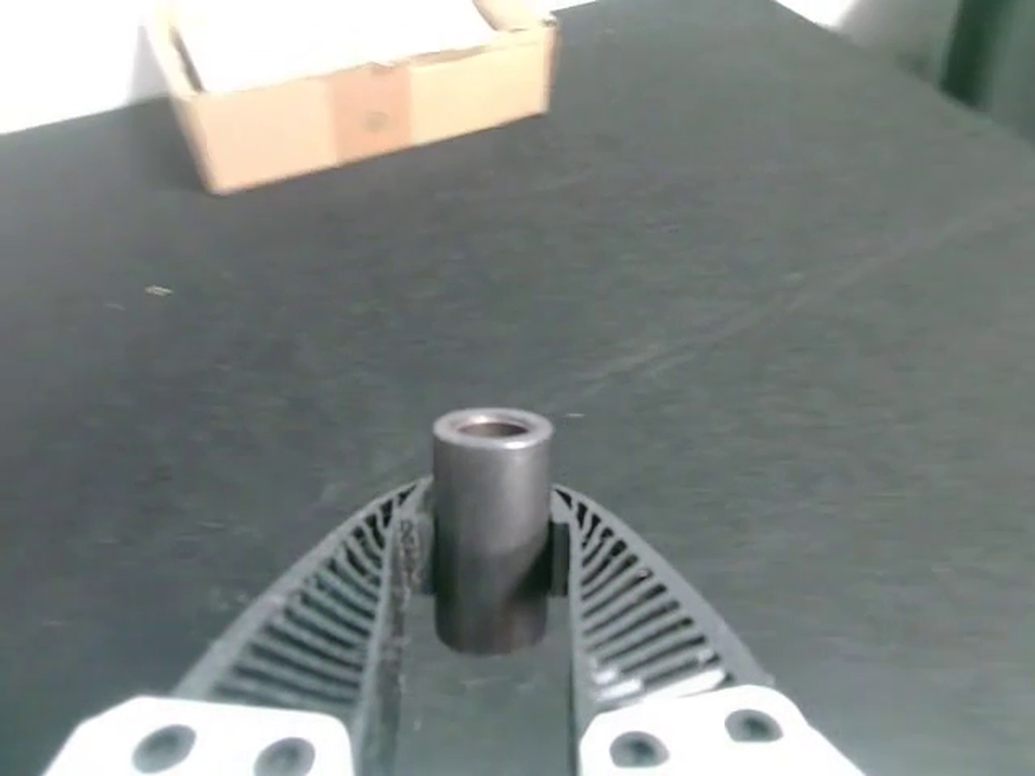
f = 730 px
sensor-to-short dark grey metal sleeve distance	4 inches.
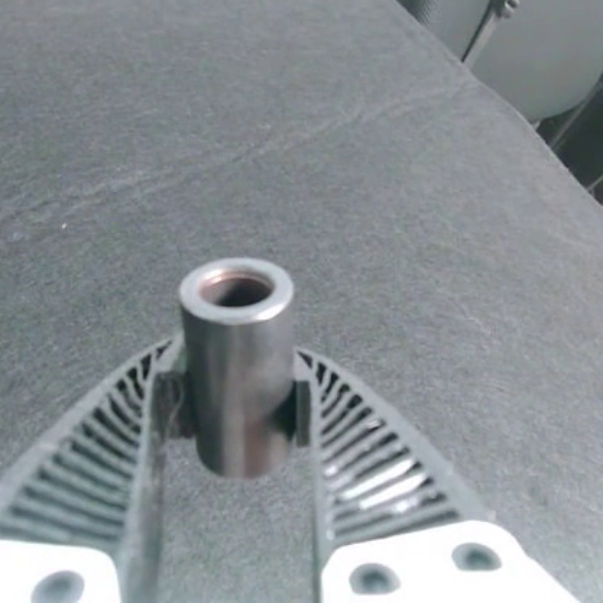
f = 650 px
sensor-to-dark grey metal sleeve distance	4 inches.
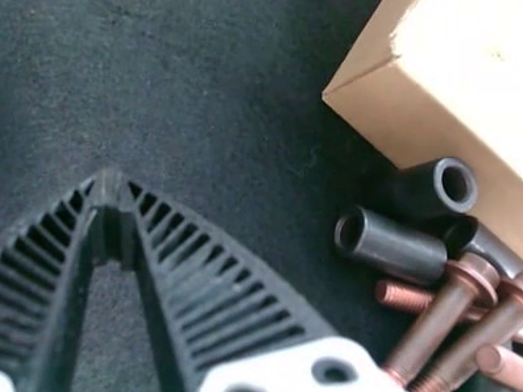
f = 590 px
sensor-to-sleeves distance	7 inches.
